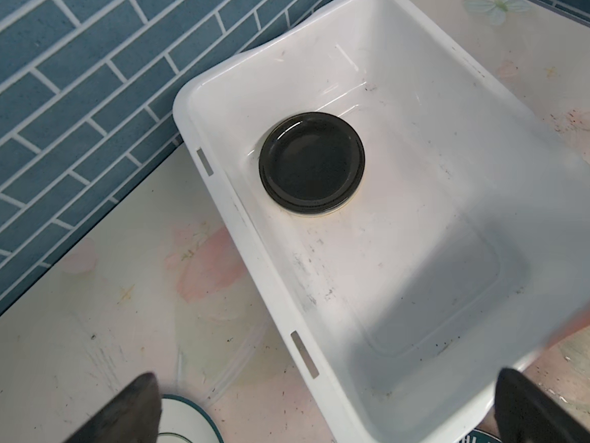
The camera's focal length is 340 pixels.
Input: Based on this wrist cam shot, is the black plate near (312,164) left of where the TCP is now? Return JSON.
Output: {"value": true}
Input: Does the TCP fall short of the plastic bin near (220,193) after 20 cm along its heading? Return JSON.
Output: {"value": true}
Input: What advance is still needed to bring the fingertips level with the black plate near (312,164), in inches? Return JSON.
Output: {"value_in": 15.5}
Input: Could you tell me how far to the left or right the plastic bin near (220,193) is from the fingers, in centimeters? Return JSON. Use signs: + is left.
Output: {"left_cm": 10.3}
